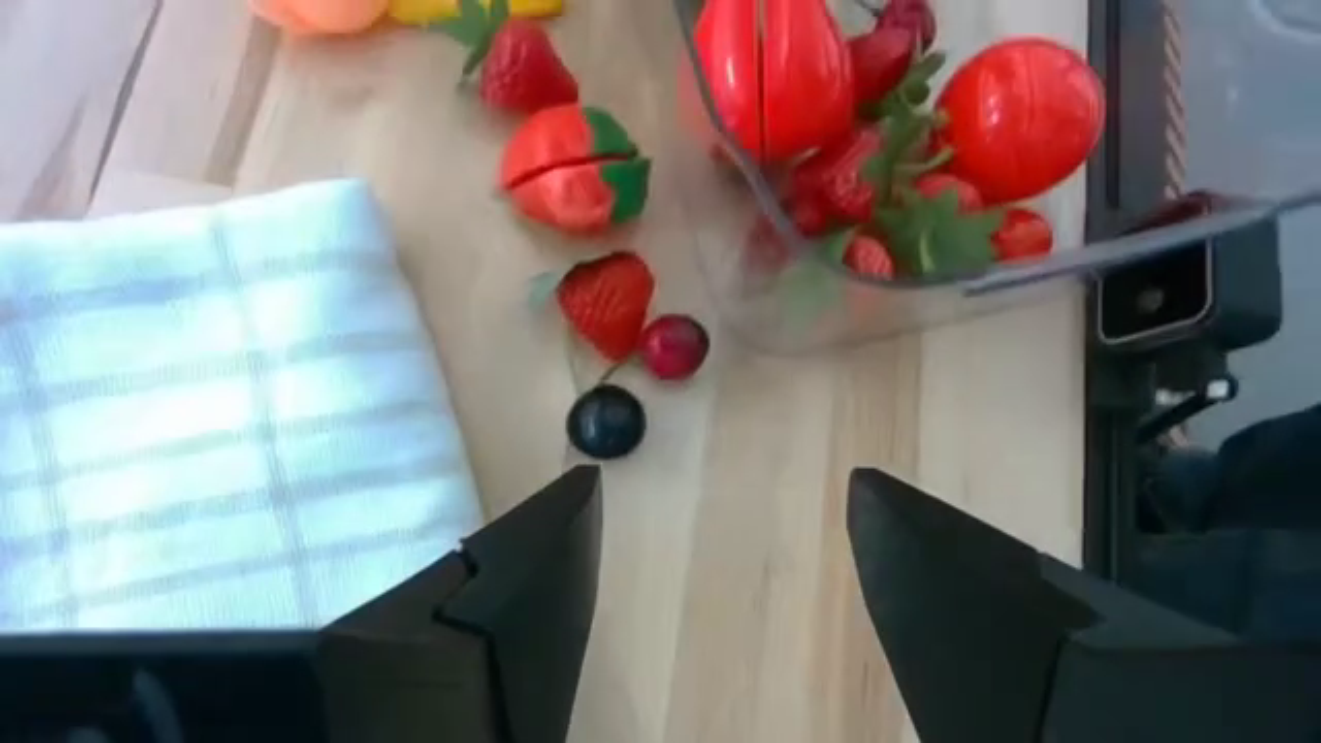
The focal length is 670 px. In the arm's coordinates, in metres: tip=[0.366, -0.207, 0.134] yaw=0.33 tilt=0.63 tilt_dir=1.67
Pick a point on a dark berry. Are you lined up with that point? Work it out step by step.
Dark berry: pixel (607, 420)
Where the gripper would land if lowered vertically: (637, 527)
Error right in the image ~ -0.012 m
Error up in the image ~ 0.032 m
Image right, in the arm's axes = (cos(yaw), sin(yaw)) = (cos(0.33), sin(0.33)) = (0.946, 0.324)
Image up, in the arm's axes = (-sin(yaw), cos(yaw)) = (-0.324, 0.946)
Move = error right * image right + error up * image up = -0.012 * (0.946, 0.324) + 0.032 * (-0.324, 0.946) = (-0.022, 0.026) m
New position = tip + move = (0.366, -0.207) + (-0.022, 0.026) = (0.344, -0.181) m
Distance to move = sqrt((-0.022)**2 + 0.026**2) = 0.034 m
Lined up (within 0.02 m)? 0.034 >= 0.02, so no
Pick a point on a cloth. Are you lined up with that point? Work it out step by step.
Cloth: pixel (236, 477)
Where the gripper would land if lowered vertically: (637, 527)
Error right in the image ~ -0.118 m
Error up in the image ~ 0.012 m
Image right, in the arm's axes = (cos(yaw), sin(yaw)) = (cos(0.33), sin(0.33)) = (0.946, 0.324)
Image up, in the arm's axes = (-sin(yaw), cos(yaw)) = (-0.324, 0.946)
Move = error right * image right + error up * image up = -0.118 * (0.946, 0.324) + 0.012 * (-0.324, 0.946) = (-0.116, -0.027) m
New position = tip + move = (0.366, -0.207) + (-0.116, -0.027) = (0.250, -0.234) m
Distance to move = sqrt((-0.116)**2 + (-0.027)**2) = 0.119 m
Lined up (within 0.02 m)? 0.119 >= 0.02, so no
